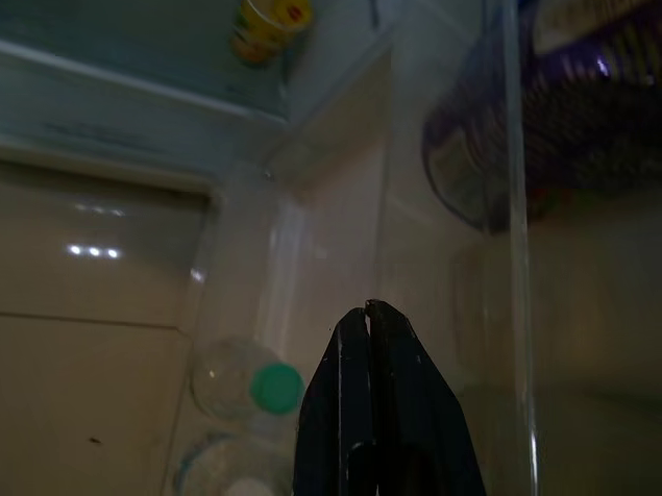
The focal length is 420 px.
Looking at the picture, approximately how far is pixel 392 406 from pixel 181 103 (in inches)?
20.83

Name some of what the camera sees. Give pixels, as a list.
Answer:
- green-capped water bottle (269, 387)
- purple can (549, 132)

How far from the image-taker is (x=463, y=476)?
0.210 feet

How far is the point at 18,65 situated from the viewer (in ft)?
1.43

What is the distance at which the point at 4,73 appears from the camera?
1.474 ft

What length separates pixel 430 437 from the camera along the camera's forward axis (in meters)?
0.07

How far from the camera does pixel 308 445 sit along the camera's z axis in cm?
6.8

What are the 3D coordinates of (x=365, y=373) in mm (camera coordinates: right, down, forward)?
(7, 24, 79)

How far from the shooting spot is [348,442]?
0.219 ft

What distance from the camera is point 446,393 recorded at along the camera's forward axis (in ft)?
0.25

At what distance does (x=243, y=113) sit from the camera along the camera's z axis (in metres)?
0.55

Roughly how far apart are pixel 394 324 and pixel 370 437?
0.088 ft

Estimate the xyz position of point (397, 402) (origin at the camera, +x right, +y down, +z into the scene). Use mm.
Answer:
(11, 26, 72)
